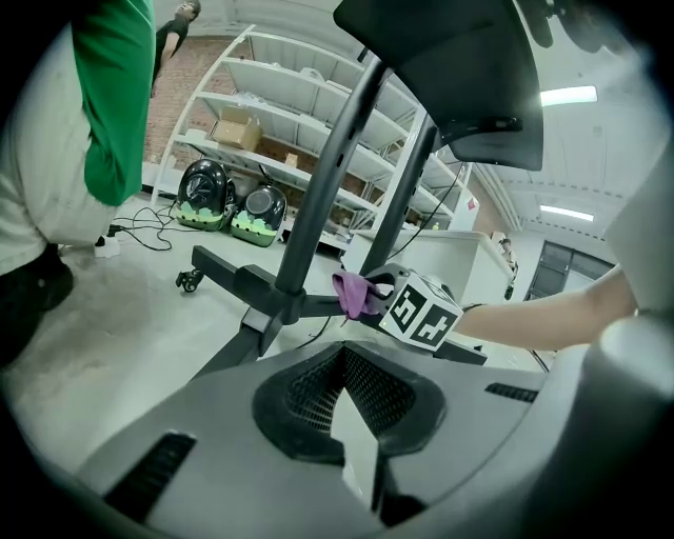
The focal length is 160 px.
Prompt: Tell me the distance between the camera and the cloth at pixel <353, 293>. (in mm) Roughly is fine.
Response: 306 millimeters

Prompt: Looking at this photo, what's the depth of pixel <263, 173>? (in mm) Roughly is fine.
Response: 935 millimeters

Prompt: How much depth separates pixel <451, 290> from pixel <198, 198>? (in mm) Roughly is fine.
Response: 247 millimeters

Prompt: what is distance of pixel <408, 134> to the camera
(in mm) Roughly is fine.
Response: 1202 millimeters

